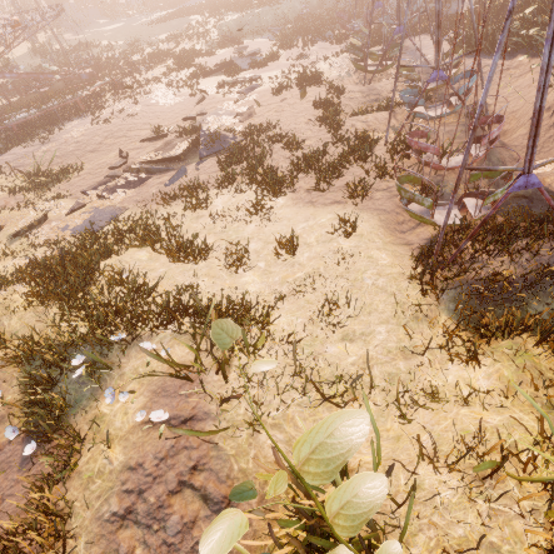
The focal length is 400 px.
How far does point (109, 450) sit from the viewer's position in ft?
18.8

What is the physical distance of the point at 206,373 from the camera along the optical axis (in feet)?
20.8

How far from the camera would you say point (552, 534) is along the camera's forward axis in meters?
3.25

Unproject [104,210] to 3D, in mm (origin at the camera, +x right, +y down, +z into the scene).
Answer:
(-5210, -1979, 13263)

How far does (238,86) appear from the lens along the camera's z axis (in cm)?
2064

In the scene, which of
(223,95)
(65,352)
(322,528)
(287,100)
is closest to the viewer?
(322,528)

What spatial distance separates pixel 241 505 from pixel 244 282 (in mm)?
4763

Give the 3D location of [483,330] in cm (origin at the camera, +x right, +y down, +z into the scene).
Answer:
(349, 91, 632)

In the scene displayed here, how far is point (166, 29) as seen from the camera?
118 ft

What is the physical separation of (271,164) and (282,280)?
18.8ft

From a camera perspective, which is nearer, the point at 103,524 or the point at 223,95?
the point at 103,524

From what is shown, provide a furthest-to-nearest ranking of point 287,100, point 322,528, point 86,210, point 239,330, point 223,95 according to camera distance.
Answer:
point 223,95, point 287,100, point 86,210, point 322,528, point 239,330

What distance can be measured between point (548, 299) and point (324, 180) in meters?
6.52

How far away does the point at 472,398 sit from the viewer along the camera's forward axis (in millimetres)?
4958

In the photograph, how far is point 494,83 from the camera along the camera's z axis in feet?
47.8

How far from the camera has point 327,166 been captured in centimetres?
1171

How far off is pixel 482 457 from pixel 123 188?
43.8 ft

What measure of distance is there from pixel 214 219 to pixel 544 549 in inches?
388

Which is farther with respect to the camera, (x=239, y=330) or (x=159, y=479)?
(x=159, y=479)

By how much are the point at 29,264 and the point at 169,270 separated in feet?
14.1

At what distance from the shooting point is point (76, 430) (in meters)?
6.32

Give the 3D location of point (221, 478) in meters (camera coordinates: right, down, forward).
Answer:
(-0.68, 2.60, 5.09)

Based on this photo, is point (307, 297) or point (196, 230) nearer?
point (307, 297)
